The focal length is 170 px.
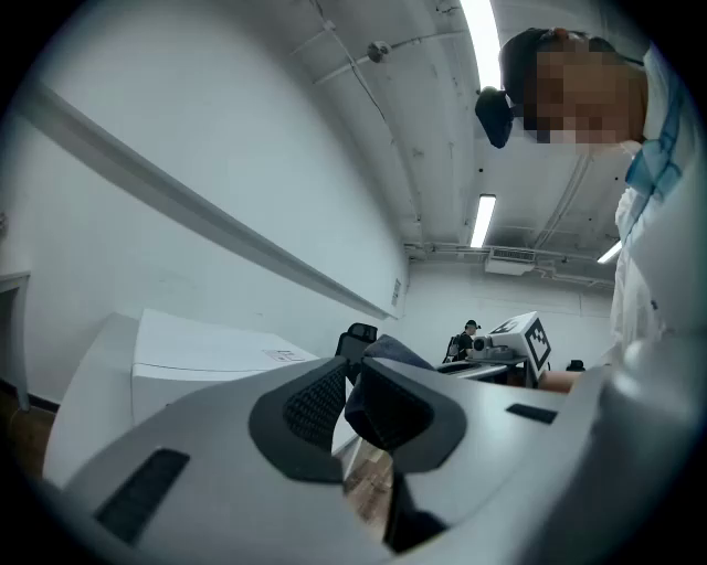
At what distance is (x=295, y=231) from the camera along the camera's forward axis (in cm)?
123.9

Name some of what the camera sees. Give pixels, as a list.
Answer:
- microwave [210, 353]

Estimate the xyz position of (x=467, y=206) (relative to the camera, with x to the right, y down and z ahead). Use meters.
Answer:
(1.879, -1.197, 2.255)

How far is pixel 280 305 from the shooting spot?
1324 mm

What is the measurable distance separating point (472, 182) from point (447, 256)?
85.59 inches

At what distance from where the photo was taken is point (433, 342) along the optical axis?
11.057 feet

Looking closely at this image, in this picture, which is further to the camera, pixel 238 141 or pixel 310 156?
pixel 310 156

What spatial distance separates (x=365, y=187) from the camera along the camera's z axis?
6.696 feet

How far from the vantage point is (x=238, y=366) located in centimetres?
24.9

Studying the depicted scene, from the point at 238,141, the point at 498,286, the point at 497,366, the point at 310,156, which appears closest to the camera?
the point at 497,366

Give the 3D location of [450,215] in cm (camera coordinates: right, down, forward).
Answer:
(176.1, -116.4, 262.5)

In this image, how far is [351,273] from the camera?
1.962m

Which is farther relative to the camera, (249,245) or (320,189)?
(320,189)

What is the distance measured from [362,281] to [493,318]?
125.89 inches

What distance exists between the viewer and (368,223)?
2.193 metres

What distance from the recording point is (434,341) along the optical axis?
336.9 centimetres

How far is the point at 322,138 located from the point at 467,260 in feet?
13.037

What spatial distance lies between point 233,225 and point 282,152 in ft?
2.162
